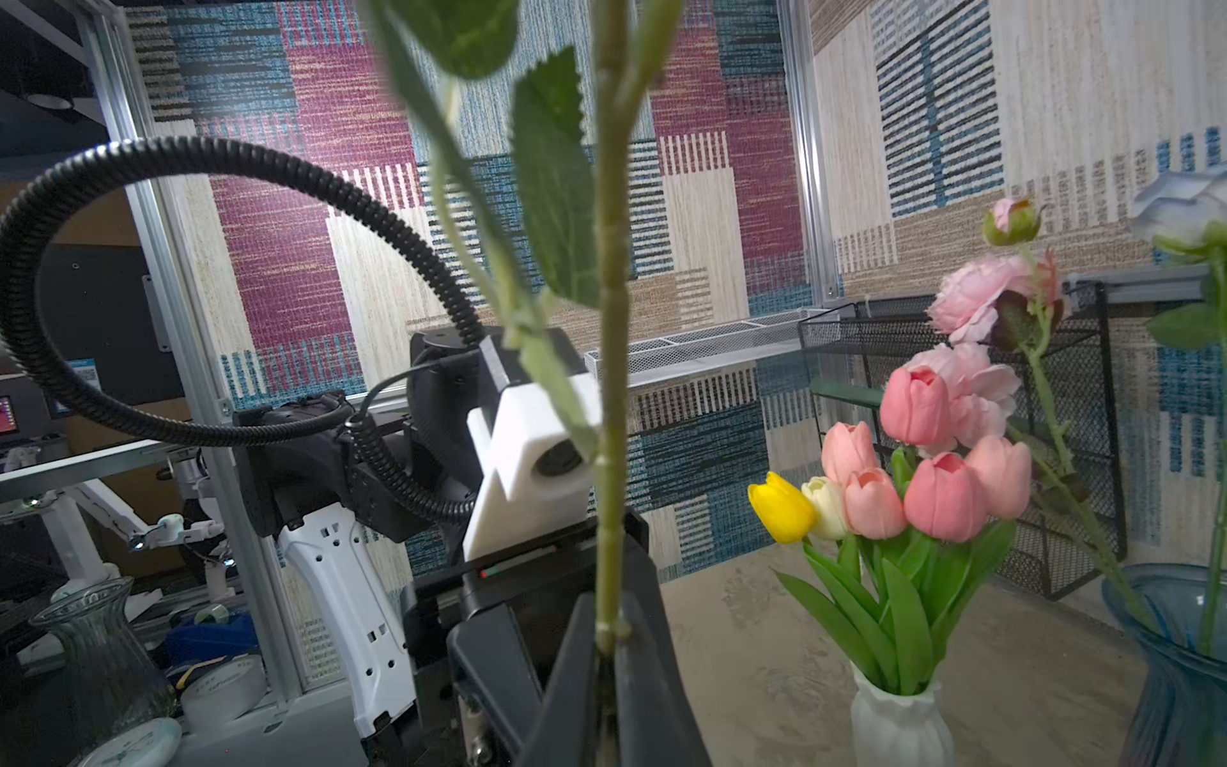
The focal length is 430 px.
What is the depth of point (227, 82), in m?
0.60
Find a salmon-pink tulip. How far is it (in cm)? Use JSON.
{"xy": [943, 502], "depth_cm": 24.1}
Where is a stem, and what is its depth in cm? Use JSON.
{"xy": [611, 581], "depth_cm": 7.7}
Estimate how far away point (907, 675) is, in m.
0.28
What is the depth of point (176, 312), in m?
0.59
